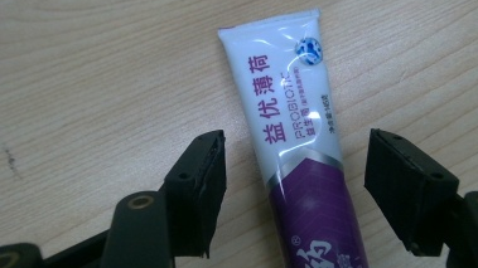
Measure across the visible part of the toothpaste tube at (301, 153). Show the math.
Physical size: about 3.2 cm
Opposite edges: (259, 162), (338, 147)
Size in the image = sqrt((338 - 259)^2 + (162 - 147)^2) = 80 px
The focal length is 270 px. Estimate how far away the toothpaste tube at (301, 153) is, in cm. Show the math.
Distance = focal length * physical size / size in the image = 270 * 3.2 / 80 = 10.8 cm
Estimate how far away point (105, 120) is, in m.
0.129
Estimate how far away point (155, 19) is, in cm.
13.2
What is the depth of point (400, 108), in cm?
12.5
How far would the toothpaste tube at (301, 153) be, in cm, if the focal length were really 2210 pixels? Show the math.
Distance = focal length * physical size / size in the image = 2210 * 3.2 / 80 = 88.4 cm
